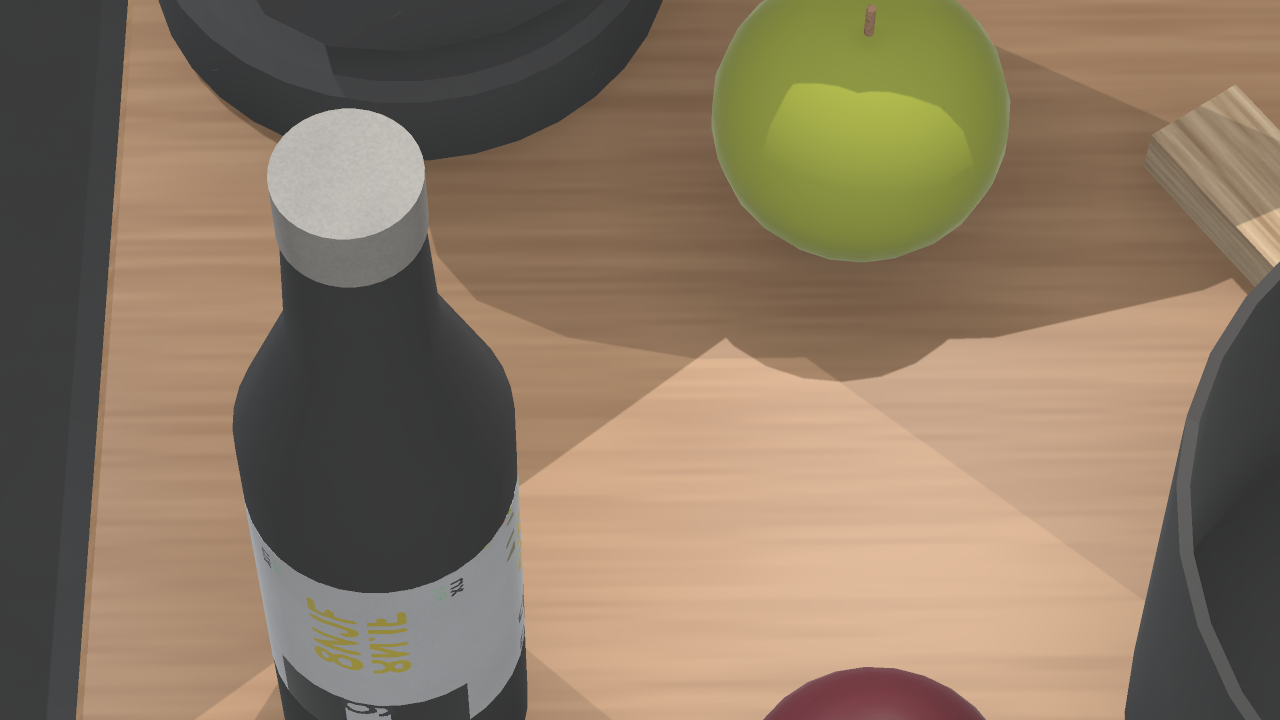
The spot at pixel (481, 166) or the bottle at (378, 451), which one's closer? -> the bottle at (378, 451)
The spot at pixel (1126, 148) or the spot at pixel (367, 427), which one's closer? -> the spot at pixel (367, 427)
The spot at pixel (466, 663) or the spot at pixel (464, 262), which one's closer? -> the spot at pixel (466, 663)
